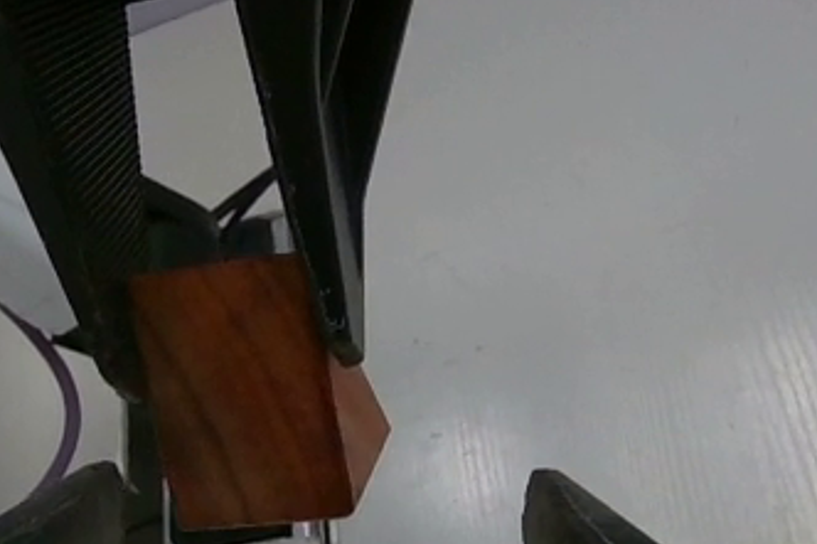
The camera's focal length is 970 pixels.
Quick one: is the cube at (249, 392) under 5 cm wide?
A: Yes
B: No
A: Yes
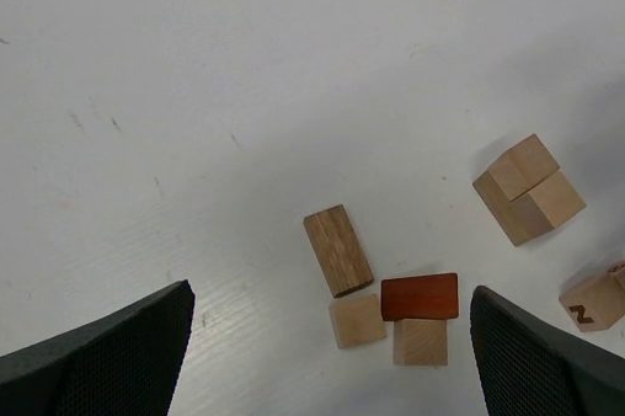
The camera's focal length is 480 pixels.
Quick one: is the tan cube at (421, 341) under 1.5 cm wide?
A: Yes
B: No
B: No
